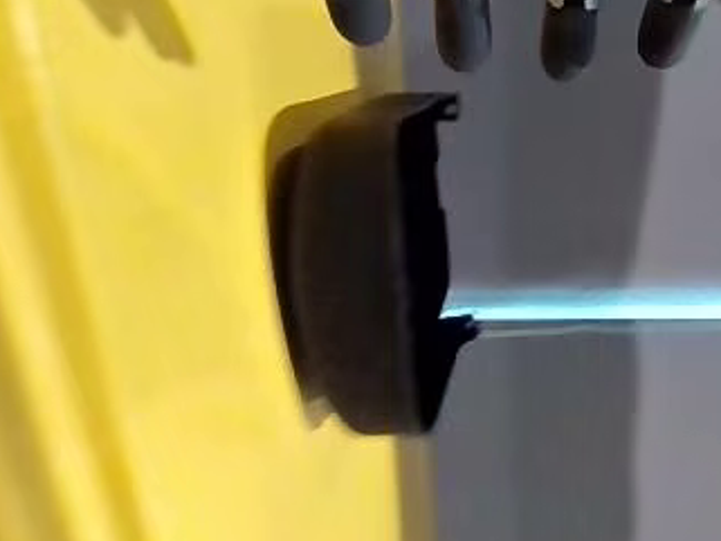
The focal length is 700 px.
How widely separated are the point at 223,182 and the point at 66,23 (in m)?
0.078

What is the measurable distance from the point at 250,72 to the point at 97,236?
123 millimetres

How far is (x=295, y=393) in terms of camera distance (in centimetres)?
29.9

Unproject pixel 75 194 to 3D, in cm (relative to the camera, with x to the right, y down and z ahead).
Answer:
(-5.9, -1.6, 16.5)

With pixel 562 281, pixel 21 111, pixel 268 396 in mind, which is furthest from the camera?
pixel 562 281

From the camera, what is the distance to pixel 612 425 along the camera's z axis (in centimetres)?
89.6

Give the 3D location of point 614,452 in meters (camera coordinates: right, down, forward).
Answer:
(0.348, 0.253, 0.907)

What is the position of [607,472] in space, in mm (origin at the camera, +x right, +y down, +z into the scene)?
(343, 285, 920)

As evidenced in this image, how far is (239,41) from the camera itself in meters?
0.267

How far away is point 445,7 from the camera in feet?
0.537

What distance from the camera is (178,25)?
0.722ft

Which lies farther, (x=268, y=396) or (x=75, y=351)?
(x=268, y=396)

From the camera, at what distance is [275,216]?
0.923ft

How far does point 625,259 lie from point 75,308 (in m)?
0.771

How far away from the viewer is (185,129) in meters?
0.217

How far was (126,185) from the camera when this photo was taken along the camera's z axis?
18.4 centimetres

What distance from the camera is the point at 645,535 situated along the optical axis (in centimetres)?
93.3

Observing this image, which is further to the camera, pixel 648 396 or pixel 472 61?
pixel 648 396

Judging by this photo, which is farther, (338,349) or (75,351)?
(338,349)

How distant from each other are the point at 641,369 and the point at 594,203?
0.233 m

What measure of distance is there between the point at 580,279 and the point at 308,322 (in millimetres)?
655

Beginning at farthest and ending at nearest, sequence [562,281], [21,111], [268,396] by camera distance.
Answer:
[562,281] > [268,396] > [21,111]

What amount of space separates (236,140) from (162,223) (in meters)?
0.066
